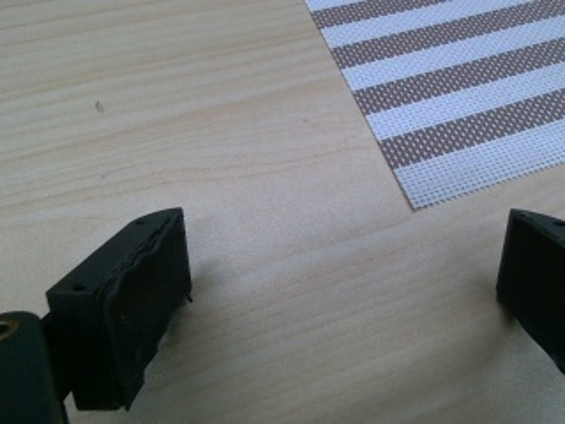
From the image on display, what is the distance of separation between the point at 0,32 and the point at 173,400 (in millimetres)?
156

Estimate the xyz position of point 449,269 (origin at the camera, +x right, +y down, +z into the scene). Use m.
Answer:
(0.045, 0.016, 0.100)

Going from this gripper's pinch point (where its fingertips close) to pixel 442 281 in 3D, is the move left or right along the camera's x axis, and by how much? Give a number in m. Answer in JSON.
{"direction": "right", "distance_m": 0.024}

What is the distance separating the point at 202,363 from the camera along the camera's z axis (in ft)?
0.310

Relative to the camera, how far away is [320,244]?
10.6 centimetres

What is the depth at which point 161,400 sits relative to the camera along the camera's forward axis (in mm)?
91

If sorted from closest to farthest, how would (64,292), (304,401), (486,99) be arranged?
(64,292)
(304,401)
(486,99)

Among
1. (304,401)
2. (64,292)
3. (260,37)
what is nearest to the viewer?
(64,292)

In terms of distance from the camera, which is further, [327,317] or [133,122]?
[133,122]

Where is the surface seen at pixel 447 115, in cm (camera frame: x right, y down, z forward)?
(5.5, -3.2, 12.4)

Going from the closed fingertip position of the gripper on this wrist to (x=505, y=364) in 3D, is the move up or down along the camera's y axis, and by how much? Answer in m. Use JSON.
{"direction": "down", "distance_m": 0.030}

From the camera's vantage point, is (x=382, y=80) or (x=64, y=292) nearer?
(x=64, y=292)

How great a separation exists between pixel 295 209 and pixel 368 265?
0.026 metres

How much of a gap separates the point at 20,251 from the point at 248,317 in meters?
0.067

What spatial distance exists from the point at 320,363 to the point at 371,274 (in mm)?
26

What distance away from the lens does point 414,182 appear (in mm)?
113

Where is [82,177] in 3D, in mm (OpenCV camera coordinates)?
(-61, -11, 123)

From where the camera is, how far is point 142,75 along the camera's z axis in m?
0.142

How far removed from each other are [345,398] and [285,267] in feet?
0.116

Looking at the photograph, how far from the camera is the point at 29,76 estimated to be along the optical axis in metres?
0.145

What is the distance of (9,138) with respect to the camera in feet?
0.431

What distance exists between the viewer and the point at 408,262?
102 mm

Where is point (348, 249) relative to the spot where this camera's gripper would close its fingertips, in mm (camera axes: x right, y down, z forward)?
(0, 3, -7)

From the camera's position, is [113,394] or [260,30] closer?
[113,394]

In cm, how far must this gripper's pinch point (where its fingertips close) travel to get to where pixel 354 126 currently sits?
3.8

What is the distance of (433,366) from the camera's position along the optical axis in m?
0.090

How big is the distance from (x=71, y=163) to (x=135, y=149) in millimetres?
20
